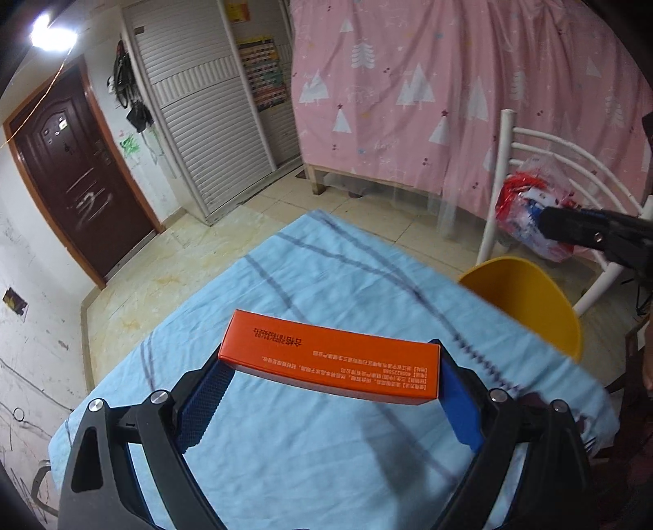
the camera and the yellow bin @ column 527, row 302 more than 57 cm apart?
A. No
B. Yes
A
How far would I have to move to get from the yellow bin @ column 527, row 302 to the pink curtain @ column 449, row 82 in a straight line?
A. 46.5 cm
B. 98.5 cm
B
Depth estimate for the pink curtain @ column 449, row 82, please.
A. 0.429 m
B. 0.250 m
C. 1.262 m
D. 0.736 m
D
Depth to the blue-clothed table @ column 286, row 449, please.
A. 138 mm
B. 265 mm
A
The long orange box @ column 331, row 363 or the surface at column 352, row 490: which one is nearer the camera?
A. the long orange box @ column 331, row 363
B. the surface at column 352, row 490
A
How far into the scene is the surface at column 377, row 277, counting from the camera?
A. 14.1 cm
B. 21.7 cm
B
